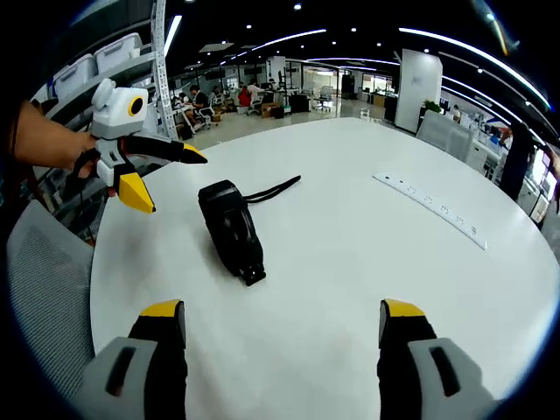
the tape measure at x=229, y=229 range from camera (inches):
6.6
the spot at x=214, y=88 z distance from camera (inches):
176.3
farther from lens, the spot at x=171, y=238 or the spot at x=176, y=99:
spot at x=176, y=99
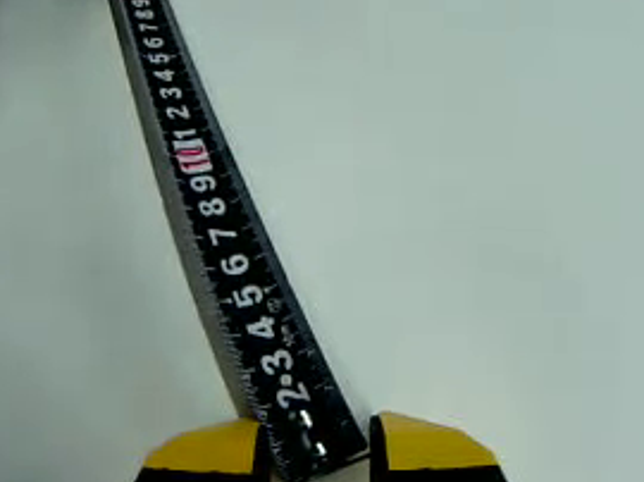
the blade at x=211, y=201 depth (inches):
5.8
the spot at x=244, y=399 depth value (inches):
5.3
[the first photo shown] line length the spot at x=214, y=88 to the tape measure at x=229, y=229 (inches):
246.0
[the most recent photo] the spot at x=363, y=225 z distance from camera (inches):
6.3
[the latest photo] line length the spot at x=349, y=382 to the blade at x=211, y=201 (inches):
2.6
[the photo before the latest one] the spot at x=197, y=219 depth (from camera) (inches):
10.8
